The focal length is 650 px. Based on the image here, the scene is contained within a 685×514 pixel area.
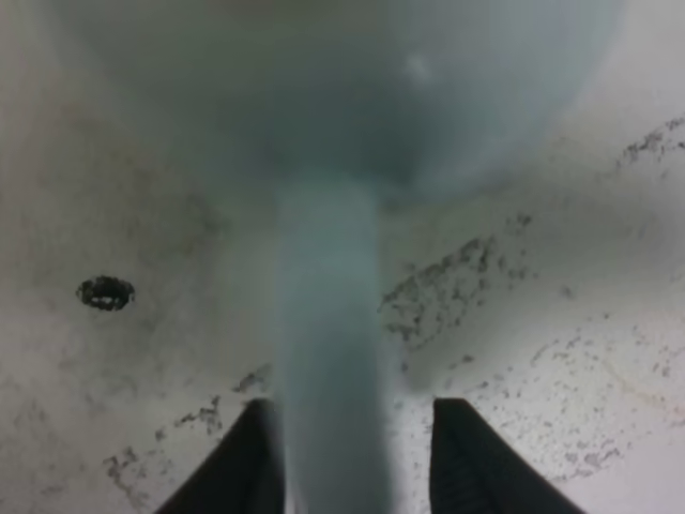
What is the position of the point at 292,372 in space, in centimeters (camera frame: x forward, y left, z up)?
(14.4, 1.2, -2.4)

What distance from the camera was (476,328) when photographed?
139mm

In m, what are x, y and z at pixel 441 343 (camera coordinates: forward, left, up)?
(0.140, -0.020, -0.018)

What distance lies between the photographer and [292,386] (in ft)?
0.47

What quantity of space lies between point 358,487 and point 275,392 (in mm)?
29

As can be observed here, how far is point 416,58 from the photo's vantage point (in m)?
0.13

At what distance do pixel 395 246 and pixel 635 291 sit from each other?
50mm

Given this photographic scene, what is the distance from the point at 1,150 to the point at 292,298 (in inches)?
2.65

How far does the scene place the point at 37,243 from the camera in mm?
139

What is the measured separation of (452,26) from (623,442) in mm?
95

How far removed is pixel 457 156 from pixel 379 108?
1.9 centimetres

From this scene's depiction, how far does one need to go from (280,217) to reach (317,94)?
26 mm

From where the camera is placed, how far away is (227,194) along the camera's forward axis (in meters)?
0.14

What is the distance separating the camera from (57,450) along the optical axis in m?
0.15

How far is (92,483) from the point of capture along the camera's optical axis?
5.93 inches

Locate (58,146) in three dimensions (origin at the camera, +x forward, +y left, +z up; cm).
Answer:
(13.5, 6.0, 2.4)

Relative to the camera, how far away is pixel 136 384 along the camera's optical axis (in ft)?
0.48

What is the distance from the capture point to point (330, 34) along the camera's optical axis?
0.422 feet
